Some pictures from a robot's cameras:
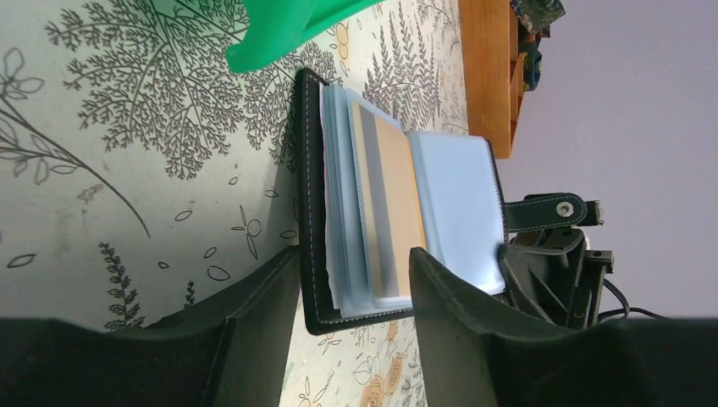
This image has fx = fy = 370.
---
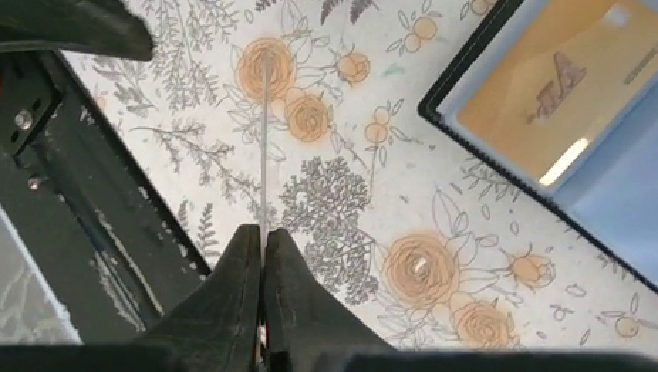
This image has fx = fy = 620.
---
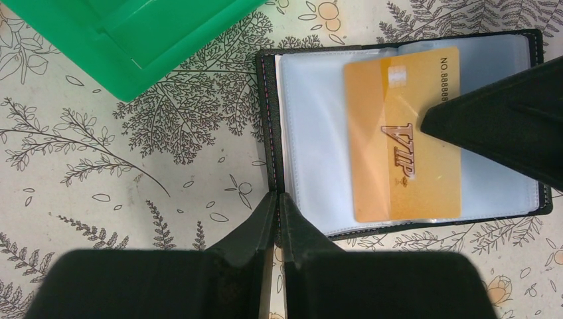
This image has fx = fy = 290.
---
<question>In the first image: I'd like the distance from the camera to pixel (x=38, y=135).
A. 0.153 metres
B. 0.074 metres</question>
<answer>B.</answer>
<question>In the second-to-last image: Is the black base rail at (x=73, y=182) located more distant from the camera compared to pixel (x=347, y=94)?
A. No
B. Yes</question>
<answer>B.</answer>
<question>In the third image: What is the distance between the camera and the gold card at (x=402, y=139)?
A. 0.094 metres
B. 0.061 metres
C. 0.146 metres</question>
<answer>C.</answer>
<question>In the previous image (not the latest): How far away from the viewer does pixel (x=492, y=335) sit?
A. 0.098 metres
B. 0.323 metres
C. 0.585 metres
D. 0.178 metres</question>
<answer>B.</answer>
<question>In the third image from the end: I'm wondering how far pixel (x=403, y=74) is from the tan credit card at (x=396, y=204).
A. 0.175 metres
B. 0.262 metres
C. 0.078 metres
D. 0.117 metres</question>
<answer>D.</answer>
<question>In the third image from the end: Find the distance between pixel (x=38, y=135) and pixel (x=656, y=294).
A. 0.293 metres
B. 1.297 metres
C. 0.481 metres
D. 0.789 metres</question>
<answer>D.</answer>
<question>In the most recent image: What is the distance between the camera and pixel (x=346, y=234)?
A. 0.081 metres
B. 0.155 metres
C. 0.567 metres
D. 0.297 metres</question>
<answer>B.</answer>
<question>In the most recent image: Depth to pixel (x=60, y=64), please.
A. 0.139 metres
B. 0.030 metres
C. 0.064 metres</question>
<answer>A.</answer>
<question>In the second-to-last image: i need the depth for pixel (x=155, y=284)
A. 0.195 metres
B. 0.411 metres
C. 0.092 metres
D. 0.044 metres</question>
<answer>B.</answer>
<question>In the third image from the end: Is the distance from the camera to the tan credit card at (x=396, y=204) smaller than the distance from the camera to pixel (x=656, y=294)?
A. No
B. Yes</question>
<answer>B.</answer>
